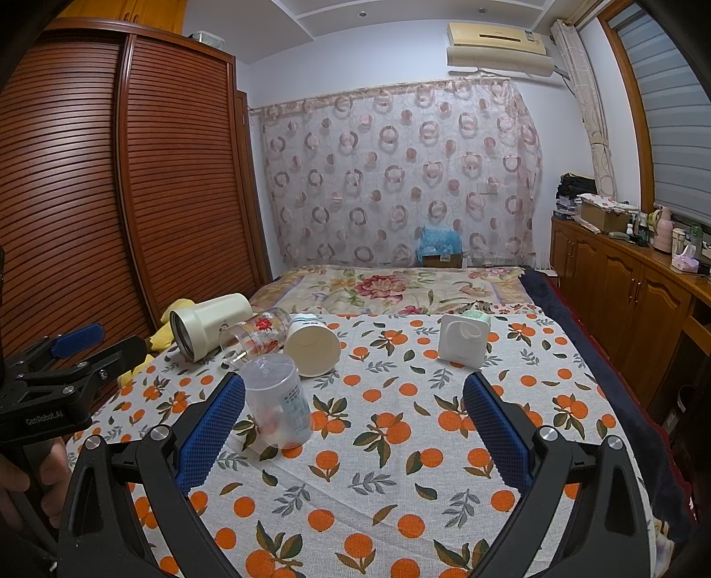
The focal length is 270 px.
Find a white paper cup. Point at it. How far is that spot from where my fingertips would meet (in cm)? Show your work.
Where the fingertips would meet: pixel (356, 375), depth ~ 12.9 cm
White paper cup: pixel (312, 344), depth ~ 32.7 cm
Forward = object depth - fingertip depth = 32.7 - 12.9 = 19.8 cm
Right of the fingertips ~ -5.2 cm
Down from the fingertips ~ 1.7 cm
Total distance = sqrt(forward**2 + right**2 + down**2) = sqrt(19.8**2 + (-5.2)**2 + 1.7**2) = 20.5 cm
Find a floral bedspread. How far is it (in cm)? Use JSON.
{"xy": [324, 287], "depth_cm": 138.3}
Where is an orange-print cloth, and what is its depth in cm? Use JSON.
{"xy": [396, 488], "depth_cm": 18.4}
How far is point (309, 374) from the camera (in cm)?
33.6
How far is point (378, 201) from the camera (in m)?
2.097
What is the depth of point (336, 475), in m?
0.203
